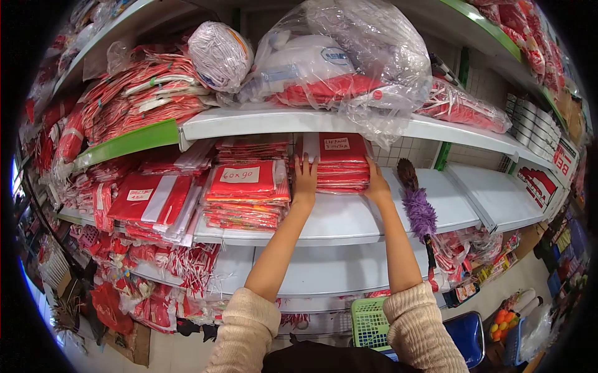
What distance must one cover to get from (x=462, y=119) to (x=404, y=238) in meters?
0.328

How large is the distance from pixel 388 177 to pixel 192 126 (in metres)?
0.672

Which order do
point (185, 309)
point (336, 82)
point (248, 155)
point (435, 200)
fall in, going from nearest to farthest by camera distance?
point (336, 82) < point (248, 155) < point (435, 200) < point (185, 309)

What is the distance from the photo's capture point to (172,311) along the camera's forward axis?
34.80 inches

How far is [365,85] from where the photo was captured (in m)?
0.224

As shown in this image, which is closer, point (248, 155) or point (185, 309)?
point (248, 155)

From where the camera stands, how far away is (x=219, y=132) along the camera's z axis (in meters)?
0.285

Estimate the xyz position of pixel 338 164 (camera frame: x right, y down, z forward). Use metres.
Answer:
(0.094, -0.069, 0.557)

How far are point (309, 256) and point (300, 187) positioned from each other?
0.434m

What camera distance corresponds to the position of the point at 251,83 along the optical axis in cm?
30.5

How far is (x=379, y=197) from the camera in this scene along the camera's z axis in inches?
19.20

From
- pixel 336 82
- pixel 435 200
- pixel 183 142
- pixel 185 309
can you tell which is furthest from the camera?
pixel 185 309

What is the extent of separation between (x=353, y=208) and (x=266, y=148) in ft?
1.007

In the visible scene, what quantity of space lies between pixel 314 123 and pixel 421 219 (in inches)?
15.72

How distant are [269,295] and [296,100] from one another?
35.8cm

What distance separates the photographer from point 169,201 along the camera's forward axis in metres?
0.418

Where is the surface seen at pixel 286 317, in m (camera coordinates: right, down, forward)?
(-0.132, 0.846, 1.043)

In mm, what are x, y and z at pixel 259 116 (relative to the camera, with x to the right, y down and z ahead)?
(-72, -107, 269)

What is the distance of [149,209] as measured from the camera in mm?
379

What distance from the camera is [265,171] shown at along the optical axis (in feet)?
1.564

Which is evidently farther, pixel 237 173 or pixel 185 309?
pixel 185 309

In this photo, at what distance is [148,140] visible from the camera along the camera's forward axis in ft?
1.152

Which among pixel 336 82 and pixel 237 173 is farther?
pixel 237 173
